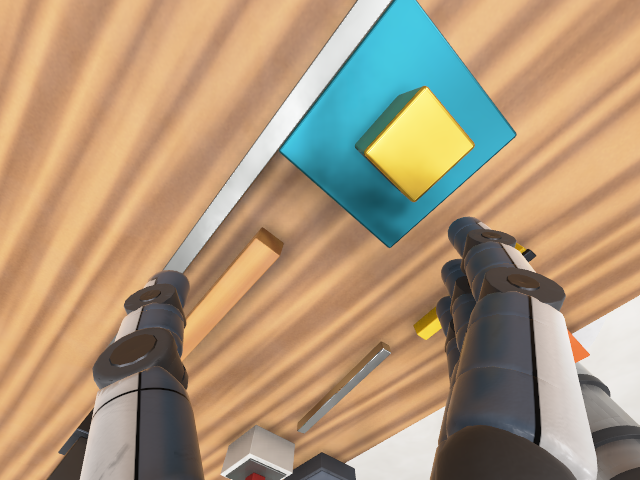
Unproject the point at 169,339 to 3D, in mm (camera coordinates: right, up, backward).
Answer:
(-50, -33, -84)

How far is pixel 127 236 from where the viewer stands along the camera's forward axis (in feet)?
1.083

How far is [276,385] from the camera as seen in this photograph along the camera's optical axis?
1.477 feet

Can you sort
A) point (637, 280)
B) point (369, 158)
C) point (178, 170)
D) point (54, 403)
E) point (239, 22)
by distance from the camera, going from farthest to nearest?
point (54, 403) > point (637, 280) > point (178, 170) > point (239, 22) > point (369, 158)

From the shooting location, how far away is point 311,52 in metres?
0.245

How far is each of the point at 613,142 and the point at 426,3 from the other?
254 millimetres

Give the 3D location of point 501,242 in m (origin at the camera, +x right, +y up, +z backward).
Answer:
(0.067, -0.001, -0.093)

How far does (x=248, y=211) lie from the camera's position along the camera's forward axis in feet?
1.030

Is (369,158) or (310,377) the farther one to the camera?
(310,377)

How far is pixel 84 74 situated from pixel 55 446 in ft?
2.451

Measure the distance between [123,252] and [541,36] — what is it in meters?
0.527

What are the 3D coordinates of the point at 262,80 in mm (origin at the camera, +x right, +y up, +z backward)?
(-58, 161, -255)

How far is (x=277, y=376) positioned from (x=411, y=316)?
0.252m

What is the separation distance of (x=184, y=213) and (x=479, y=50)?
363mm

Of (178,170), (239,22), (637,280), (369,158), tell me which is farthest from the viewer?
(637,280)

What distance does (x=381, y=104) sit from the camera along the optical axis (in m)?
0.140

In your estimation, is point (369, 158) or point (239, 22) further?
point (239, 22)

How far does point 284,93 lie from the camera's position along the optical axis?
0.260m

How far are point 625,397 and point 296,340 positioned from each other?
8.851 ft

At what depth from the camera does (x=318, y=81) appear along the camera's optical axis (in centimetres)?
24.4

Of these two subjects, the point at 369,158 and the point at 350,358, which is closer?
the point at 369,158

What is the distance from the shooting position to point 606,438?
18.46 inches

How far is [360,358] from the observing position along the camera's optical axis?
420mm
